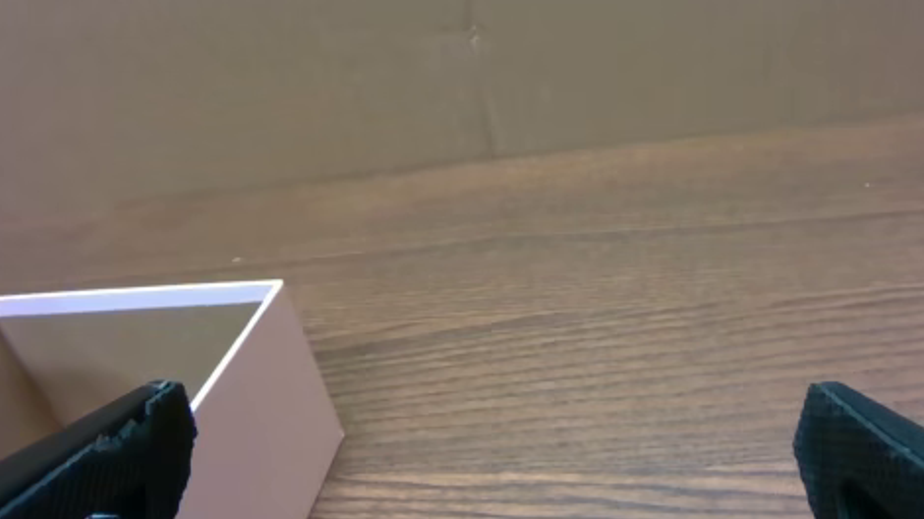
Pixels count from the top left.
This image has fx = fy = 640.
### Still short of the box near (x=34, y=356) after the jaws advance 46 cm straight ahead? Return a boolean.
false

### Give me the side offset to the box, measured from the fingertips.
left: 25.1 cm

